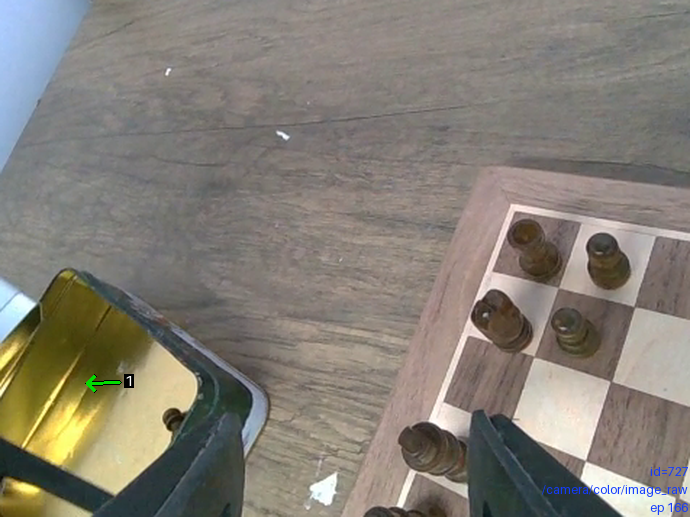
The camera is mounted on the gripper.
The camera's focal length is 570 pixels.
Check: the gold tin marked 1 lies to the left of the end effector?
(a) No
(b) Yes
b
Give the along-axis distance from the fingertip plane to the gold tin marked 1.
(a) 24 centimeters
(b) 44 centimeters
a
